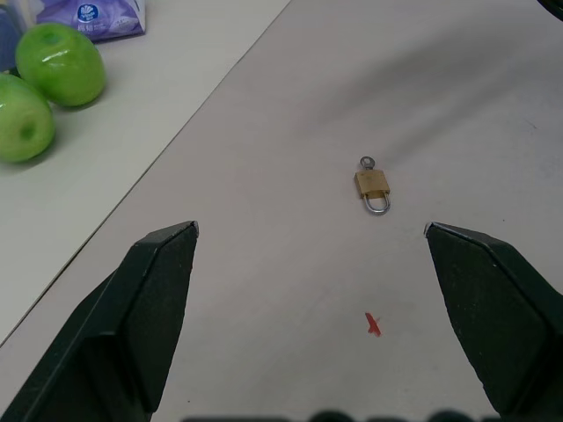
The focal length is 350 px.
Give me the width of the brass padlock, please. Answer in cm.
2.4 cm
